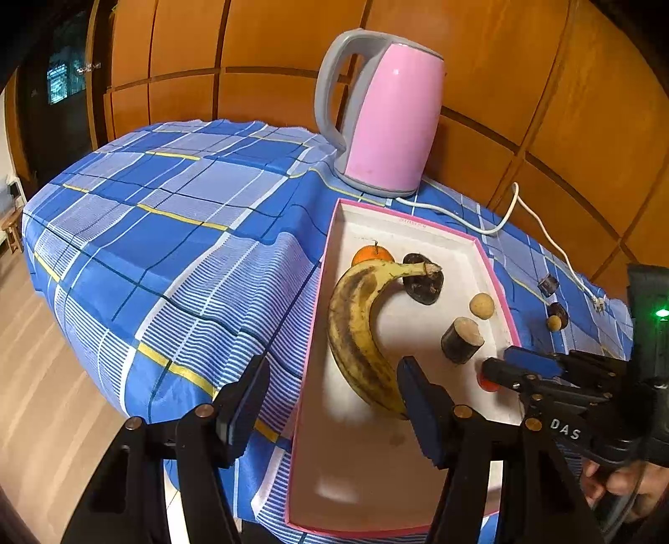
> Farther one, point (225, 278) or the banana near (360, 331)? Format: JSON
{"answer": "point (225, 278)"}
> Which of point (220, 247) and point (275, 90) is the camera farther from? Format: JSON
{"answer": "point (275, 90)"}
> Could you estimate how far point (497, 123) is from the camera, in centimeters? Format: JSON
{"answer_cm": 34.6}
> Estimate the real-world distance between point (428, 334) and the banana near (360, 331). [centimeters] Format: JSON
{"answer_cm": 8.2}
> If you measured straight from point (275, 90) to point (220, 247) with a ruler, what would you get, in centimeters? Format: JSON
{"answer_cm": 50.0}
